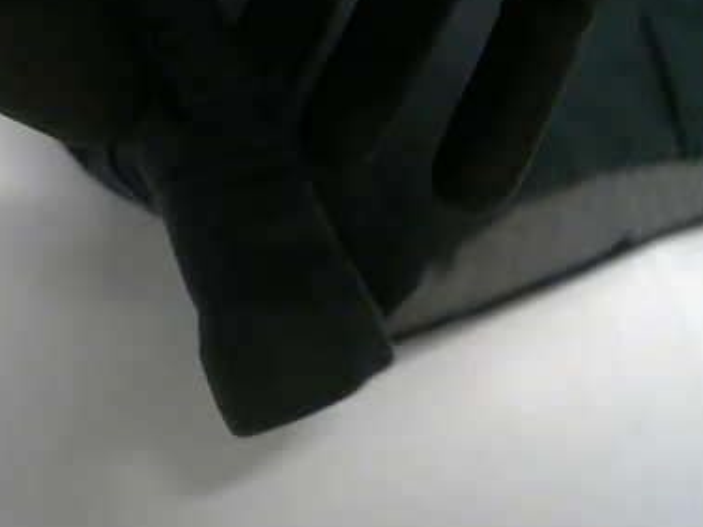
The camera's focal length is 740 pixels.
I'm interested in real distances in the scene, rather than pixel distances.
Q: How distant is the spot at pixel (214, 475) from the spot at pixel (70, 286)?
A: ~2.5 in
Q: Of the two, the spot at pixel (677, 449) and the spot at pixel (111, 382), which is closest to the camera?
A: the spot at pixel (111, 382)
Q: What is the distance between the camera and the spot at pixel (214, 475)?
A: ~7.8 in
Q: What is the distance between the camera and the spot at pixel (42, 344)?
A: ~7.5 in
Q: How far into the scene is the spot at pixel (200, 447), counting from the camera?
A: ~7.8 in
